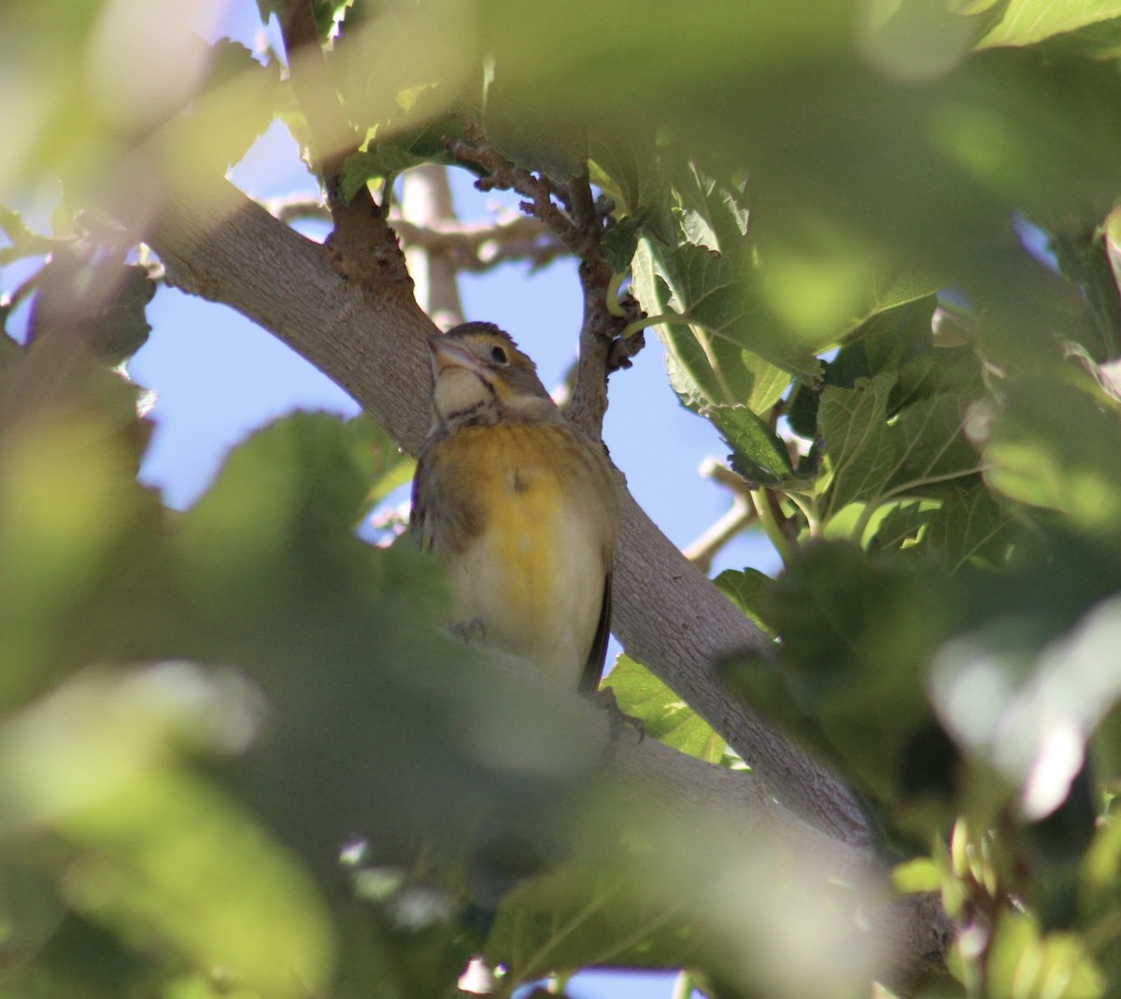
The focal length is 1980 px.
The point at (149, 74) has a depth from the camera of 23.4 centimeters.
Relative to the camera, the tree branch seen at (644, 568) sits at a depth of 54.9 centimeters.
The z-distance from the camera to the thin twig seen at (594, 267) is 57.5 centimeters.
In camera coordinates, the point at (121, 677) has a depth of 24.7 centimeters.
The distance from the camera to the point at (204, 686) is 24.6 centimeters.
The camera is separated from the point at (944, 85) by 23.9 centimeters.
The distance separating the tree branch seen at (644, 568) and the thin twig seen at (594, 267) is roughly 9.1 centimeters.
